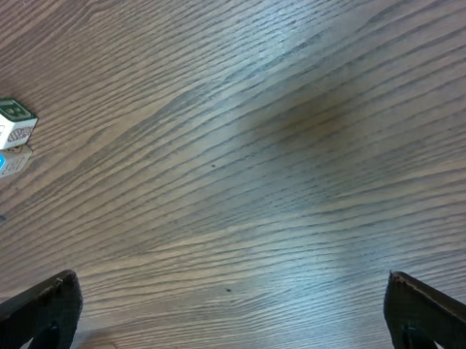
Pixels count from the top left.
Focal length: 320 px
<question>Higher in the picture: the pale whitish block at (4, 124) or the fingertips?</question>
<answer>The pale whitish block at (4, 124)</answer>
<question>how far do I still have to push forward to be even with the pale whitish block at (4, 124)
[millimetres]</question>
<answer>Around 174 millimetres</answer>
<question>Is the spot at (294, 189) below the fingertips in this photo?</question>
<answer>No</answer>
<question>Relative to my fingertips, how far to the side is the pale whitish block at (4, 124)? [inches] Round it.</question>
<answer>7 inches left</answer>
